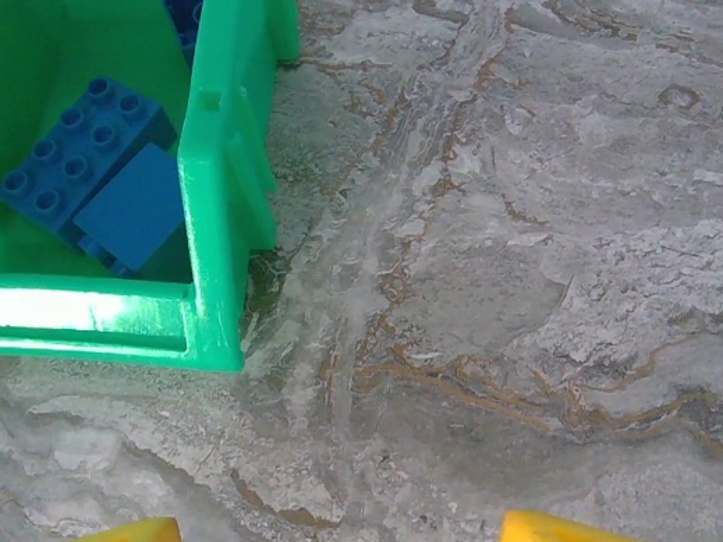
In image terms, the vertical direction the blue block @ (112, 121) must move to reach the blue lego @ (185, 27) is up.
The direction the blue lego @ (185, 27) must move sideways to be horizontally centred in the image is right.
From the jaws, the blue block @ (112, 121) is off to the left as seen in the photo.
